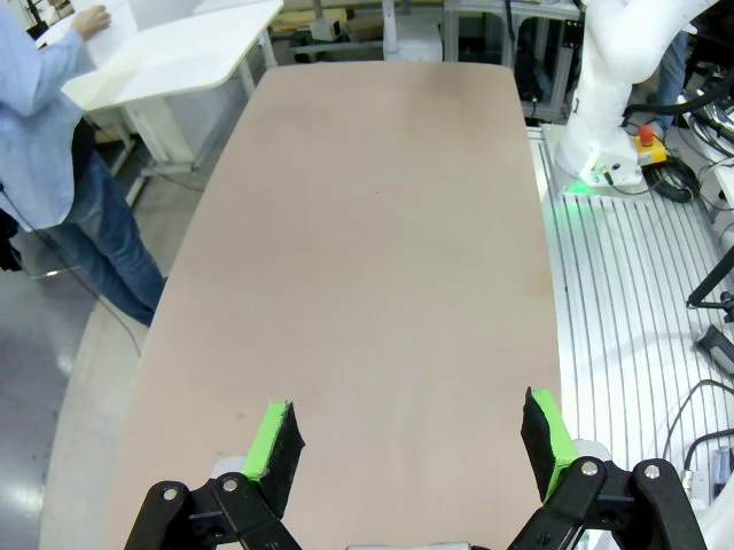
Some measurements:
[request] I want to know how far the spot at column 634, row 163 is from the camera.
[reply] 0.78 m
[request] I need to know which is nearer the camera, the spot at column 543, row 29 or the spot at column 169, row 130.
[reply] the spot at column 543, row 29
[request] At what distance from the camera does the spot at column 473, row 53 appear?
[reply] 2.01 m
